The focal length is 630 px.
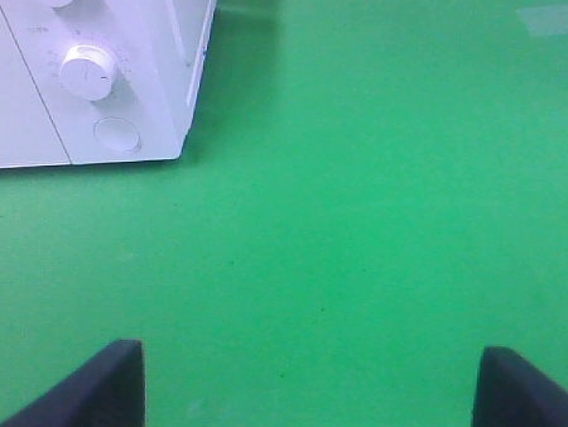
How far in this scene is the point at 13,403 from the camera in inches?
16.06

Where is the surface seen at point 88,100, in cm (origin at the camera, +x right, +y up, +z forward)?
(-14.6, 8.5, 48.7)

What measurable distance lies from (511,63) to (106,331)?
443 millimetres

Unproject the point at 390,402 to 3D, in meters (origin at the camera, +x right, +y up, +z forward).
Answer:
(0.064, -0.114, 0.378)

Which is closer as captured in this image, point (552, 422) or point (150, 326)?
point (552, 422)

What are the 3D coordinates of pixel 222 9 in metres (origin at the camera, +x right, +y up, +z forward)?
(-0.070, 0.234, 0.736)

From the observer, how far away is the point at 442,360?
1.290 feet

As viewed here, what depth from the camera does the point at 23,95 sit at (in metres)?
0.48

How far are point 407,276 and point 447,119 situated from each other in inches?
7.17

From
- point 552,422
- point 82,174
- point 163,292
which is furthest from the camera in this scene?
point 82,174

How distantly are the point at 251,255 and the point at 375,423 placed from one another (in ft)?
0.52

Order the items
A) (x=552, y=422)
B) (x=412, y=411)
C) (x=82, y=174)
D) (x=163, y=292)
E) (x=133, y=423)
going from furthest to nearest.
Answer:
(x=82, y=174)
(x=163, y=292)
(x=412, y=411)
(x=133, y=423)
(x=552, y=422)

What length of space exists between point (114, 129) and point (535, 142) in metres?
0.35

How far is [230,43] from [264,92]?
10.1cm

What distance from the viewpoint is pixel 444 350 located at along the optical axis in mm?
398

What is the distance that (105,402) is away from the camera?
9.7cm

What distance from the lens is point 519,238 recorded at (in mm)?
456

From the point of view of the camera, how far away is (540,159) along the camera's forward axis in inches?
20.11

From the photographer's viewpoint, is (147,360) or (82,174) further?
(82,174)

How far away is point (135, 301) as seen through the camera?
0.45m

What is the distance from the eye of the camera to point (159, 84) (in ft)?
1.57

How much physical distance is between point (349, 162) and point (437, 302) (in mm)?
157

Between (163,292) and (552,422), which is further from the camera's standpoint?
(163,292)
